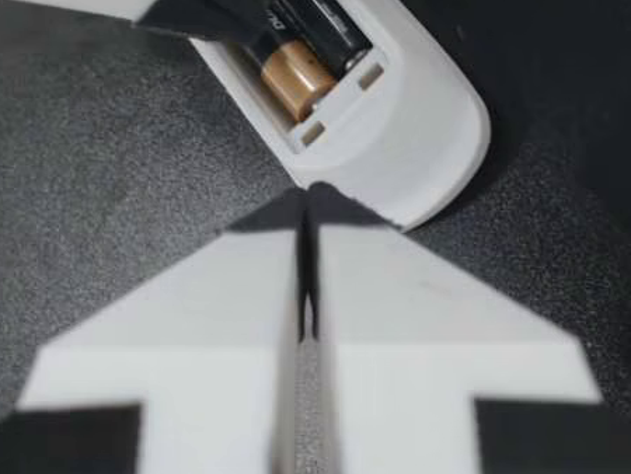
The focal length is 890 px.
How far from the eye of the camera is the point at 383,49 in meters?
0.202

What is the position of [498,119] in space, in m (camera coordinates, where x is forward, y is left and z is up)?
(0.214, -0.044, 0.028)

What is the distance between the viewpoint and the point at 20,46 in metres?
0.288

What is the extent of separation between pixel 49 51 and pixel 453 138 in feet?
0.473

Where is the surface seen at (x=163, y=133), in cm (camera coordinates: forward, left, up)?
(26.1, 4.5, 3.0)

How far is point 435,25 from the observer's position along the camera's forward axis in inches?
8.73

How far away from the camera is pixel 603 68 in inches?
7.99

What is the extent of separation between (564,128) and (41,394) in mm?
166

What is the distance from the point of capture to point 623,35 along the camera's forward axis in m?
0.201

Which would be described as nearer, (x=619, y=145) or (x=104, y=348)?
(x=104, y=348)

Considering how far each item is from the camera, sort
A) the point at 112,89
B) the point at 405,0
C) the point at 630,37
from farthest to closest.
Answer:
the point at 112,89
the point at 405,0
the point at 630,37

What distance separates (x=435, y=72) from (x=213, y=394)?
0.492 feet

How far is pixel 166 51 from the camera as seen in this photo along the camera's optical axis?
26.0cm

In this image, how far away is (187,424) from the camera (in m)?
0.062

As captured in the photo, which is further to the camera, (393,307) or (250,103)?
(250,103)

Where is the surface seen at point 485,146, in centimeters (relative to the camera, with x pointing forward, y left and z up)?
(20.7, -3.9, 2.1)

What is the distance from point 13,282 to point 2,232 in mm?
17

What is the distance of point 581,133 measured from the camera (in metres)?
0.205

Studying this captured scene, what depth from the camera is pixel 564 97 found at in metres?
0.207

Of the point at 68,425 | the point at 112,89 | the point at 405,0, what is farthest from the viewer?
the point at 112,89

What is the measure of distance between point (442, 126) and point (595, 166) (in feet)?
0.117

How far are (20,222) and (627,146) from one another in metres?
0.187

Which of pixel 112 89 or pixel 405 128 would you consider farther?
pixel 112 89
